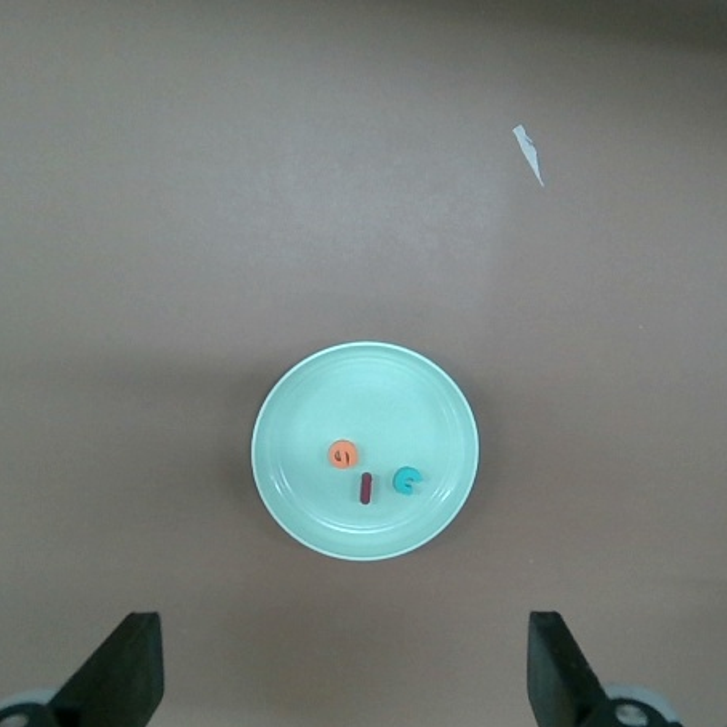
[request] Quick one: is the pale mint-green round plate at 378,396 under 9.2 cm wide?
1: No
2: Yes
[reply] 1
[request] What is the depth value of the pale mint-green round plate at 378,396?
1: 18.3 cm
2: 10.5 cm
3: 55.4 cm
4: 31.8 cm
[reply] 3
